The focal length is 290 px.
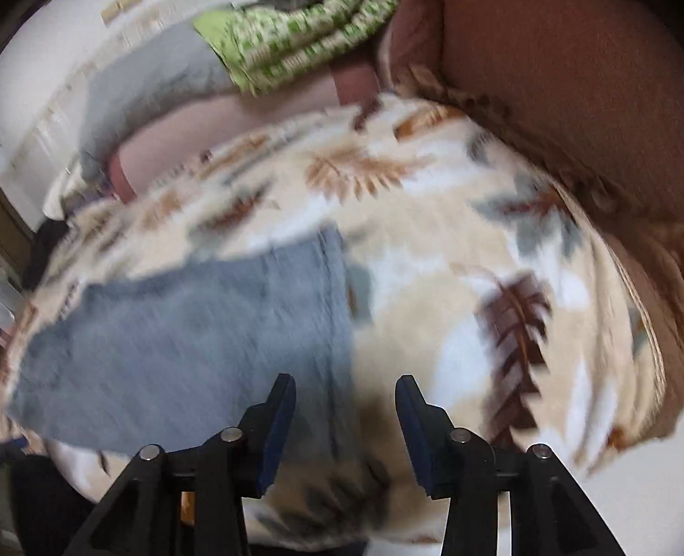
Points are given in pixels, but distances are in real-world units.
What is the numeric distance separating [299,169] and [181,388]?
0.325 metres

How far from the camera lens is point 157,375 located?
0.650 ft

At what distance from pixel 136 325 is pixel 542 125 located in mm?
578

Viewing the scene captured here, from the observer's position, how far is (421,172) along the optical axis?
31.4 centimetres

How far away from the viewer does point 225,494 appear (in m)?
0.047

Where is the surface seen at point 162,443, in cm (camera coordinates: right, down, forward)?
(-14.1, 12.5, 16.0)

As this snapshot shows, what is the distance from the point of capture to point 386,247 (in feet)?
0.795

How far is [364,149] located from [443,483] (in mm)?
411

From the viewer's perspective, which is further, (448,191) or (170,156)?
(170,156)

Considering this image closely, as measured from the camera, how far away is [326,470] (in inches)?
5.66

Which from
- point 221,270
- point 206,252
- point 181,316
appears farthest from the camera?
point 206,252

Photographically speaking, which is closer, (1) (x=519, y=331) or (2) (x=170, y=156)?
(1) (x=519, y=331)

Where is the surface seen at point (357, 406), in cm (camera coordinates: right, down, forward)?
(1.0, 7.8, 16.0)

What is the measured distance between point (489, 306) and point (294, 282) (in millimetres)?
145

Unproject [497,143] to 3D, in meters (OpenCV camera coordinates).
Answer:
(0.218, -0.198, 0.329)

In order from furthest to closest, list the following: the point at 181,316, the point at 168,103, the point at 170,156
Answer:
the point at 170,156 → the point at 168,103 → the point at 181,316

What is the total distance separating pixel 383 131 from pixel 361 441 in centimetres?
43.8

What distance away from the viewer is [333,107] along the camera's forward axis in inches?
23.55

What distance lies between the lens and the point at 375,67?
570mm

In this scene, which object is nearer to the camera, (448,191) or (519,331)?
(519,331)

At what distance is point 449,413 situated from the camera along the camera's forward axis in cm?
14.3

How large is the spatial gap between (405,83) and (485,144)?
28.9 cm

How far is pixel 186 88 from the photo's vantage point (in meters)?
0.507
